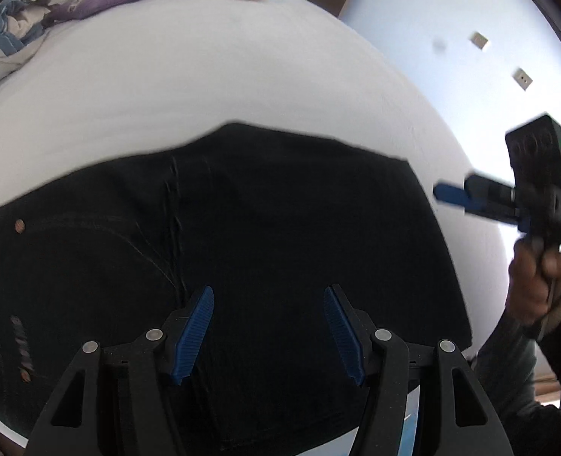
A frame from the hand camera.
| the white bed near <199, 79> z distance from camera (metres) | 0.221 |
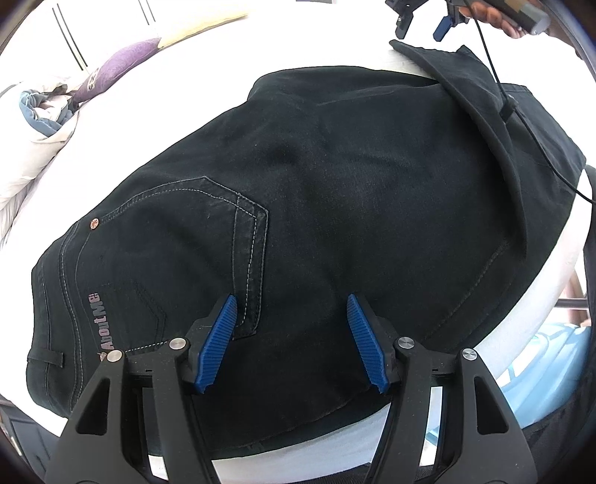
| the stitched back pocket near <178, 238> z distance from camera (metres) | 0.139 |
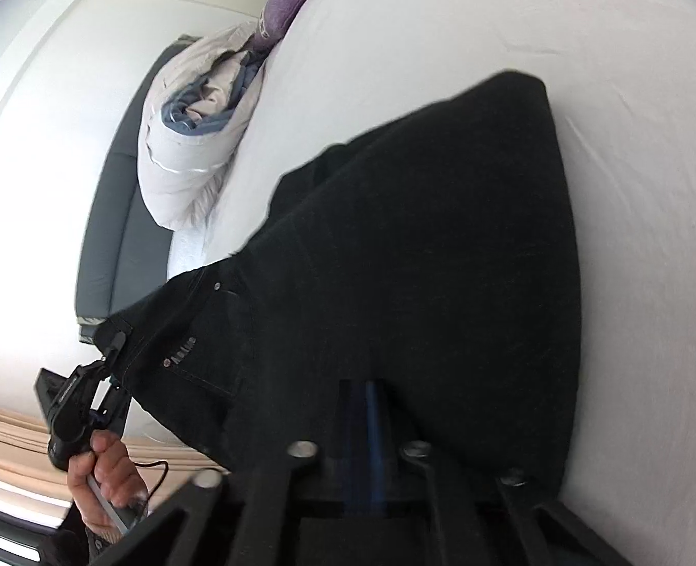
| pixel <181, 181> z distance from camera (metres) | 0.791 |
